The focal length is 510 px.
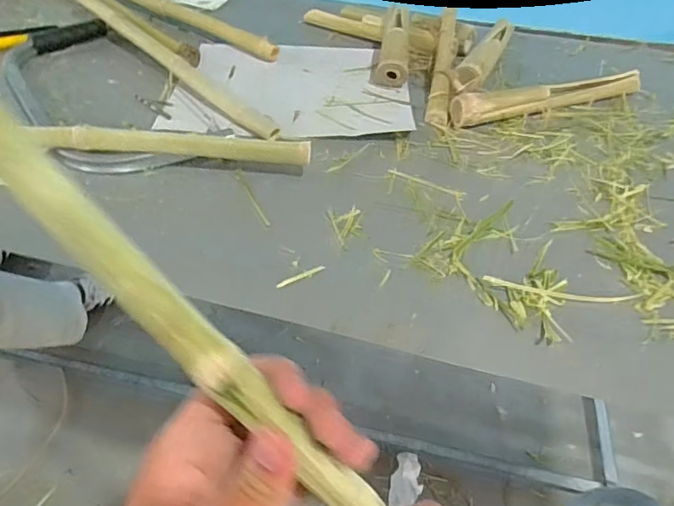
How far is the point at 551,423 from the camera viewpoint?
122.1cm

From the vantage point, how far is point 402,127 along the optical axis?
1.786 ft

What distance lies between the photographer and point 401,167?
50.0 cm

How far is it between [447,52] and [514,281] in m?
0.364

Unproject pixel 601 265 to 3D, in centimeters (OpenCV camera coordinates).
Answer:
(21.3, 1.0, 40.9)

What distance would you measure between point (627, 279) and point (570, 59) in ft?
1.396

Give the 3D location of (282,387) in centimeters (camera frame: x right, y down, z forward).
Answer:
(-2.4, 5.9, 22.5)

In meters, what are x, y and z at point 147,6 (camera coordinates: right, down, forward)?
(-0.275, -0.358, 0.739)

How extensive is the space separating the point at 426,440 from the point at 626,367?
0.881 meters

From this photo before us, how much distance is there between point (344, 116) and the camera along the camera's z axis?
56.3 cm

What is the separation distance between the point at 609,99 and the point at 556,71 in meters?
0.087

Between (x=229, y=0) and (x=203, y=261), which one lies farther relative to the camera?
(x=229, y=0)

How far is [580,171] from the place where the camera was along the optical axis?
19.82 inches

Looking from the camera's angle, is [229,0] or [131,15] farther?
[229,0]

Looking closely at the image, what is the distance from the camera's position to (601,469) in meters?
1.131

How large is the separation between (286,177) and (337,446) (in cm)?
30.6

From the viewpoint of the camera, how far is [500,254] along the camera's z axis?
0.408 m

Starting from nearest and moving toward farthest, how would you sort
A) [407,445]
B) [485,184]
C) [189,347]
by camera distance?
1. [189,347]
2. [485,184]
3. [407,445]

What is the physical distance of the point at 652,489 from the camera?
111.2 centimetres

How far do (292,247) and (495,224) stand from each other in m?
0.177

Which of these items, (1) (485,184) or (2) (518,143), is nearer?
(1) (485,184)

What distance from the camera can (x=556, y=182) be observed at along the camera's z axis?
0.491m

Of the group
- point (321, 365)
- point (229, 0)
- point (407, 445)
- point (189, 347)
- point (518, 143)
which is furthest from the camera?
point (321, 365)
